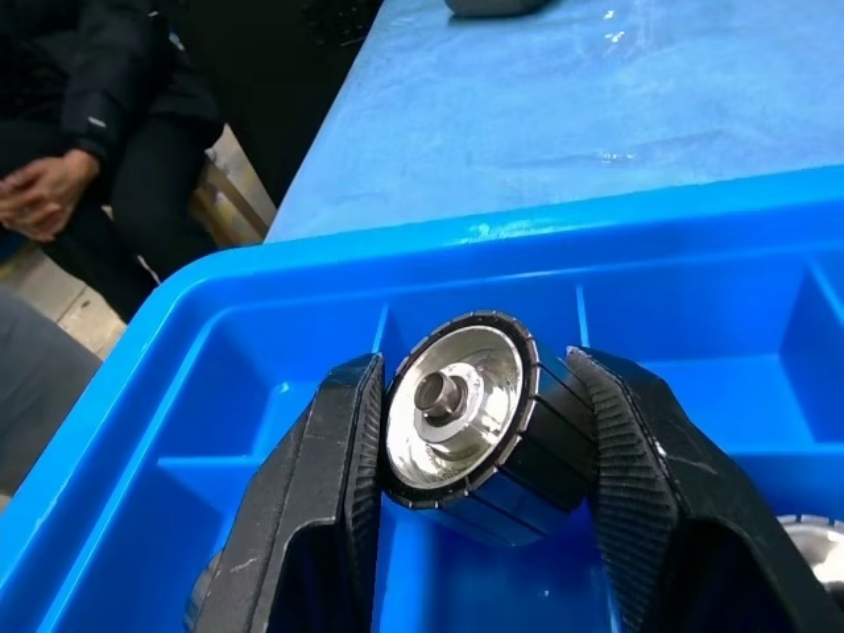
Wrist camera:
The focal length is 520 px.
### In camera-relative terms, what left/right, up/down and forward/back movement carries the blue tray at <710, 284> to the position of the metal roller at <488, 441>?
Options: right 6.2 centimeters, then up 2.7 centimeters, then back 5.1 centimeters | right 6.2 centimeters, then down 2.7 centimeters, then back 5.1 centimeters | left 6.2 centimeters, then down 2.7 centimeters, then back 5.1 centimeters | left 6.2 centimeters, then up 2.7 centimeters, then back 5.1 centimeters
left 6.2 centimeters, then down 2.7 centimeters, then back 5.1 centimeters

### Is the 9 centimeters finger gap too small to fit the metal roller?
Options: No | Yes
No

